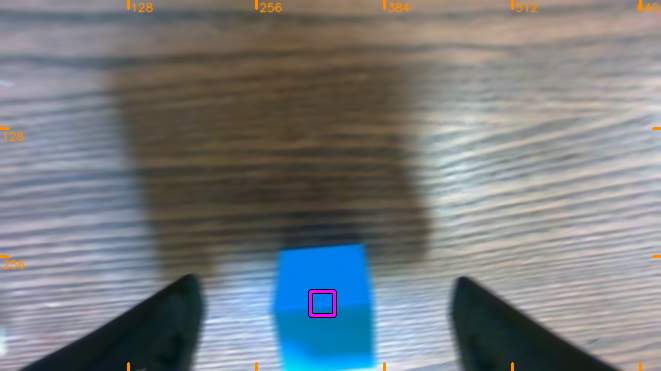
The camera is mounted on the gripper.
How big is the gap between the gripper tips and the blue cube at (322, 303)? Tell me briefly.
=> The blue cube at (322, 303) is located 1.5 cm from the end effector's fingertips.
